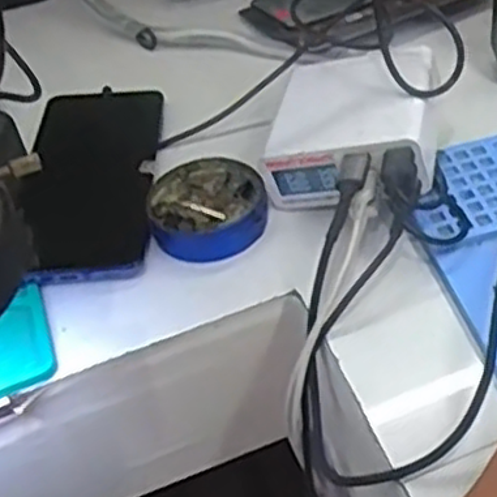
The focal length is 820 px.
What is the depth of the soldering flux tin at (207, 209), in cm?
43.6
